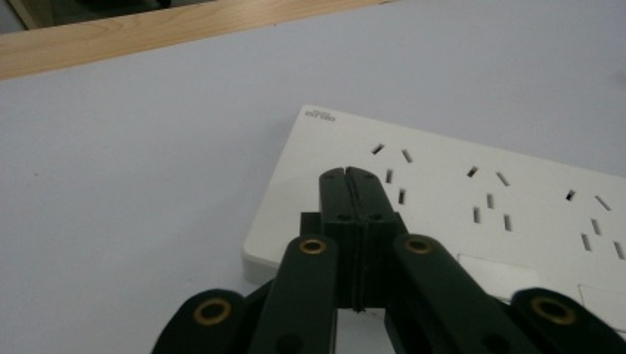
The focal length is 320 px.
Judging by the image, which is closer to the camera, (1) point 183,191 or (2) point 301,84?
(1) point 183,191

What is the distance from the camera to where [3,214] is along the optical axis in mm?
141

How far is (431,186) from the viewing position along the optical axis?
0.138 m

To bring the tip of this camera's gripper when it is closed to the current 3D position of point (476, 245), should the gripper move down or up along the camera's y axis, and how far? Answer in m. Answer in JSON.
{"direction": "down", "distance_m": 0.019}

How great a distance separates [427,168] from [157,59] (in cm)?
18.8

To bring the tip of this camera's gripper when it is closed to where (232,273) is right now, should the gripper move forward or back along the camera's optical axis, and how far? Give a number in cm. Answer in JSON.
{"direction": "forward", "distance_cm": 2.0}

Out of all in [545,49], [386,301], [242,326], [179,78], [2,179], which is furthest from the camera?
[545,49]

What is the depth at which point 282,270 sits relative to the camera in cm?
6.5

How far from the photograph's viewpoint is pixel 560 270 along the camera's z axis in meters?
0.120

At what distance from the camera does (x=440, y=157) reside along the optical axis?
0.149 meters

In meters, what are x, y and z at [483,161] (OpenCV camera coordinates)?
(0.080, -0.007, 0.150)

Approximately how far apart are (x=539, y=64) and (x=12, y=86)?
365 millimetres

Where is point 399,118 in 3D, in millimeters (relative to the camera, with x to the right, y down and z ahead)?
(54, -37, 200)

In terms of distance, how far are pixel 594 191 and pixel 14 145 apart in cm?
28.4

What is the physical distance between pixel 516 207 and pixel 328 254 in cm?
10.6

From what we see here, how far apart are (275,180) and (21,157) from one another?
0.135m

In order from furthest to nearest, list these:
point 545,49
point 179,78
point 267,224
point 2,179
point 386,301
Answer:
point 545,49 > point 179,78 > point 2,179 > point 267,224 > point 386,301

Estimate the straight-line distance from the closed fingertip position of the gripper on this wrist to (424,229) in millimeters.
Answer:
38

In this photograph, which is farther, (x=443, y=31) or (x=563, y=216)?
(x=443, y=31)

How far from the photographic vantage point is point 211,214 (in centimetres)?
14.9

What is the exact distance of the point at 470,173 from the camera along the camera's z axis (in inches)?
5.76

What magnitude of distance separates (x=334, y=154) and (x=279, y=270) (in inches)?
3.40

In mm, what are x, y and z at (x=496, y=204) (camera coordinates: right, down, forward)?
(78, 11, 135)

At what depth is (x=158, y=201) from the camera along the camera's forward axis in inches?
5.96

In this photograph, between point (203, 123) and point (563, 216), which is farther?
point (203, 123)

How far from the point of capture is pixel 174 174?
161mm

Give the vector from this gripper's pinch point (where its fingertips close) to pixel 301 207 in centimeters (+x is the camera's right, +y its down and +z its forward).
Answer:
(-1.4, 0.4, 1.4)
